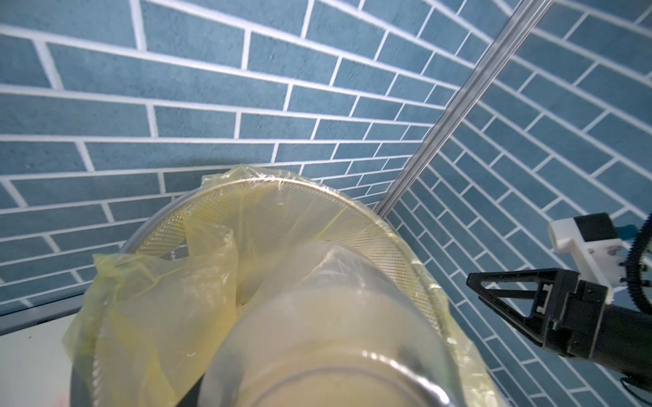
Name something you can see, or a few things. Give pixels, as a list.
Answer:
- tilted jar (328,317)

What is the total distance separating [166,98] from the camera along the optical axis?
0.783 feet

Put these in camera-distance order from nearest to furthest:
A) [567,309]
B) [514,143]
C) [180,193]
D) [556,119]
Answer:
1. [567,309]
2. [180,193]
3. [556,119]
4. [514,143]

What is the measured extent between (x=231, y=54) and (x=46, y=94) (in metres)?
0.158

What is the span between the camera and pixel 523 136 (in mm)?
456

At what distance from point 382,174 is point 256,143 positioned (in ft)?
1.249

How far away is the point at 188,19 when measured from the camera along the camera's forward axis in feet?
0.668

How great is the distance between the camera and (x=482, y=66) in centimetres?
46.2

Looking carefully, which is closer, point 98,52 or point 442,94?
point 98,52

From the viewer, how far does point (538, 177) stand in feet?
1.466

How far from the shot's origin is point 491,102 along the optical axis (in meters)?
0.486

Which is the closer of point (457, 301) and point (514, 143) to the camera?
point (514, 143)

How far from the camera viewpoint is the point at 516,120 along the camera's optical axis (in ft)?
1.506

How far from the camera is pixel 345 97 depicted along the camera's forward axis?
0.358 m

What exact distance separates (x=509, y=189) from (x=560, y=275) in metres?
0.342

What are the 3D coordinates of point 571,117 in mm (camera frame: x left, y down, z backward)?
(-446, -167, -404)

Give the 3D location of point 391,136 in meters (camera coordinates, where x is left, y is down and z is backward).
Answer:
(-0.157, -0.165, -0.495)
